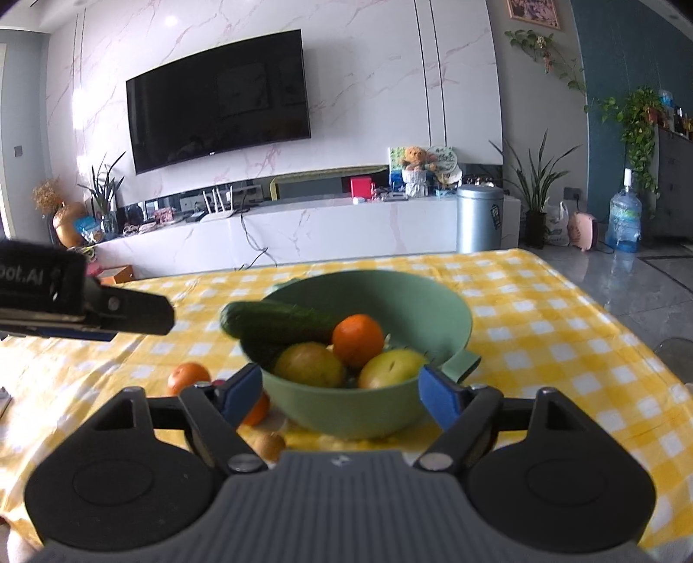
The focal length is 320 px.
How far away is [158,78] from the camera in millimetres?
1465

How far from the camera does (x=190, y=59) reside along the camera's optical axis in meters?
1.429

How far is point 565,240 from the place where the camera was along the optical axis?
67.28 inches

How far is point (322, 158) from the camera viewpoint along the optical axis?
5.956 feet

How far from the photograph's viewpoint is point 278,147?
1.784 m

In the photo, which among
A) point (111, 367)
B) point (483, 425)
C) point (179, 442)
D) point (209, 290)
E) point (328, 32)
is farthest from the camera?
point (328, 32)

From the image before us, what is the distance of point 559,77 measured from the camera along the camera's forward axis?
4.808 ft

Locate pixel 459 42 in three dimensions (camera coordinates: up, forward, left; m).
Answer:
(1.523, 1.452, -0.720)

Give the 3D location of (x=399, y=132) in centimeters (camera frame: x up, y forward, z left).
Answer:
(94.1, 173.5, -33.7)

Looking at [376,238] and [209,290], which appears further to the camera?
[376,238]

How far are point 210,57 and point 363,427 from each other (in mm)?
2075

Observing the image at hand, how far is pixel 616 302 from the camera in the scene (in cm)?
110.2

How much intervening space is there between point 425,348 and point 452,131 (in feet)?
5.996

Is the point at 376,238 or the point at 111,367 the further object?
the point at 376,238

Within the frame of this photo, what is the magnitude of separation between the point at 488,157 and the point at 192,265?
1.958 metres

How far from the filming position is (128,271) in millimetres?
1822

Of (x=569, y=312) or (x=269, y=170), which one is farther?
(x=269, y=170)

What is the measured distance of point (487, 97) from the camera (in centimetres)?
160.0

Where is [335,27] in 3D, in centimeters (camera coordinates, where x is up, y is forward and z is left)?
(155.7, 144.7, 3.6)

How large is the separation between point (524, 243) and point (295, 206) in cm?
140.2

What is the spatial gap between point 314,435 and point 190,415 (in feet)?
0.655

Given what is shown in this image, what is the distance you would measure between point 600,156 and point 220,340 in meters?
2.625

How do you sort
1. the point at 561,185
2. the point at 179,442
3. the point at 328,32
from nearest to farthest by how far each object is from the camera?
the point at 179,442 < the point at 328,32 < the point at 561,185
